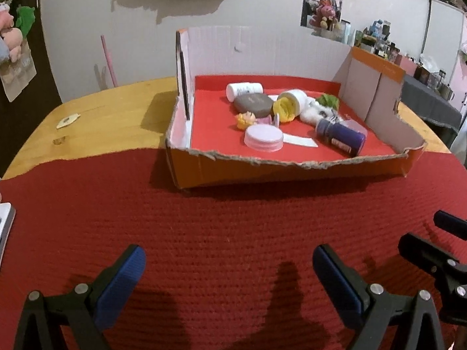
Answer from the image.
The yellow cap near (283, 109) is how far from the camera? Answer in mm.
About 234 millimetres from the camera.

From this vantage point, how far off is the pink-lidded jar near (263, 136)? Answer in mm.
Maybe 190 millimetres.

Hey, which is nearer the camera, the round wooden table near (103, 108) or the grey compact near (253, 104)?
It looks like the grey compact is nearer.

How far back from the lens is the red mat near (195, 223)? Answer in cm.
Somewhere near 14.8 centimetres.

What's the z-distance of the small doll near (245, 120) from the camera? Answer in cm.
Roughly 21.0 centimetres.

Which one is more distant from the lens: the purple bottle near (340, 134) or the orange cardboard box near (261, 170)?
The purple bottle is further away.

